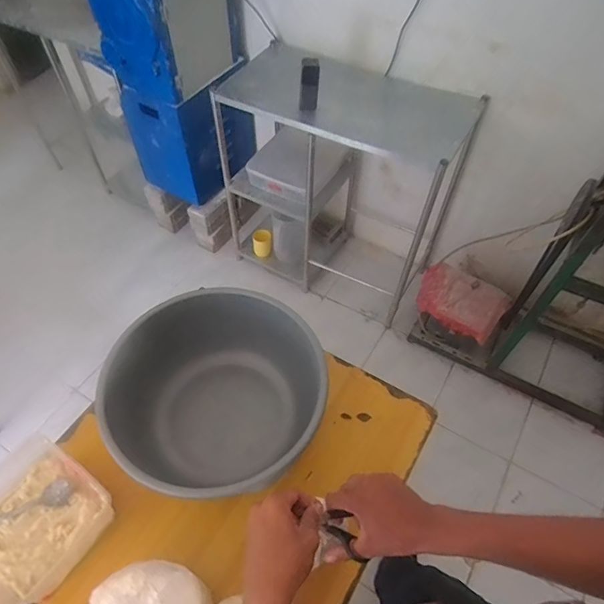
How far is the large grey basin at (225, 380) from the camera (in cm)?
77.7
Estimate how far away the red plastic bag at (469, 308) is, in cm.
164.1
